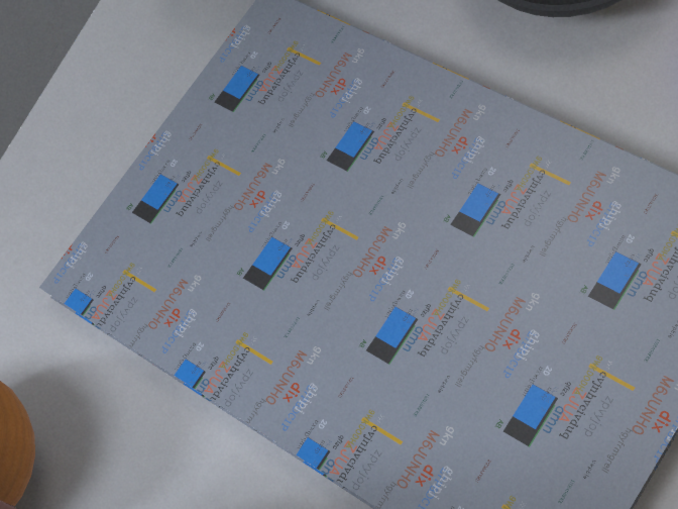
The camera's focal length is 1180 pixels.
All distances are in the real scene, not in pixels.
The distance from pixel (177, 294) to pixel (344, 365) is 3 inches.
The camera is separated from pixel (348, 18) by 21 inches.
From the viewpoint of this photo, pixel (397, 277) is 18 inches away.
